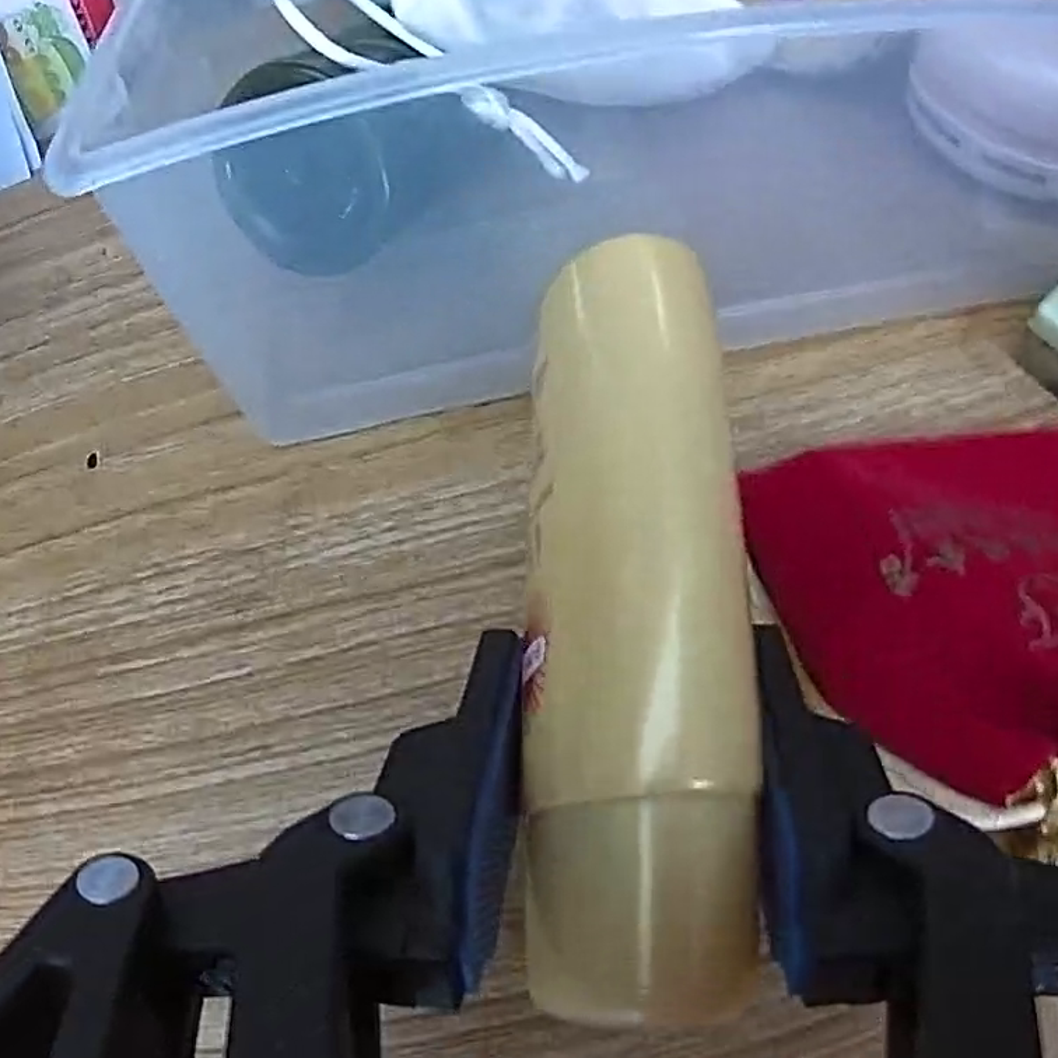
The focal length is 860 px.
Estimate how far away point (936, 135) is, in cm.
12.2
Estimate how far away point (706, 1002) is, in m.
0.079
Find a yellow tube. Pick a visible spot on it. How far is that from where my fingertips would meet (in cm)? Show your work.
Where the fingertips would meet: pixel (633, 664), depth ~ 13.1 cm
Yellow tube: pixel (636, 596), depth ~ 9.6 cm
Ahead = object depth - fingertip depth = 9.6 - 13.1 = -3.5 cm
Right of the fingertips ~ 0.0 cm
Down from the fingertips ~ -1.7 cm
Straight-line distance = sqrt(ahead**2 + right**2 + down**2) = sqrt((-3.5)**2 + 0.0**2 + (-1.7)**2) = 3.9 cm
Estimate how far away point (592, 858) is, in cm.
8.6
